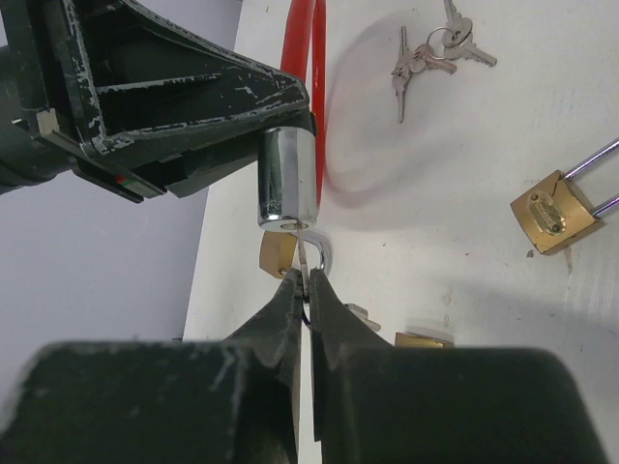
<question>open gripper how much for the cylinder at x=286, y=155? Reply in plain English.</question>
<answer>Looks like 2.4 cm.</answer>
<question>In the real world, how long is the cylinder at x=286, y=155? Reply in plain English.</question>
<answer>Looks like 4.4 cm.</answer>
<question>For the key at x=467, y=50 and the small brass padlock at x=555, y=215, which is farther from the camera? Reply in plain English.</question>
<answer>The key, I'd say.</answer>
